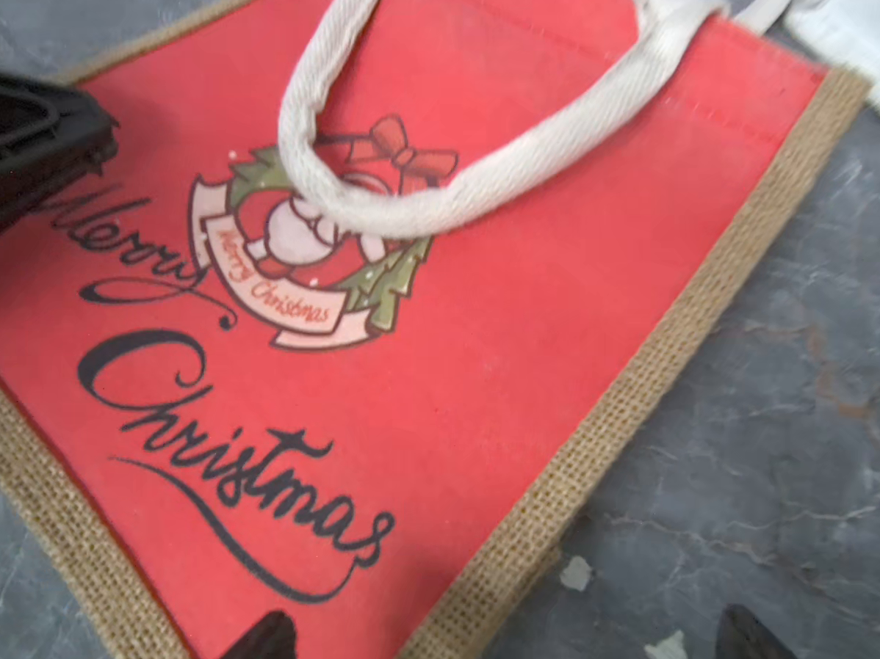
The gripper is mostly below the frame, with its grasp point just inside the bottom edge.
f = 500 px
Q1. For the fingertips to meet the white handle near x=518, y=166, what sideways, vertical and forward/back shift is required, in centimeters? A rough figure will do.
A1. Right by 1cm / up by 7cm / forward by 11cm

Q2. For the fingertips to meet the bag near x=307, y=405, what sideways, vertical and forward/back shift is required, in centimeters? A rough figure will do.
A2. Left by 6cm / up by 0cm / forward by 8cm

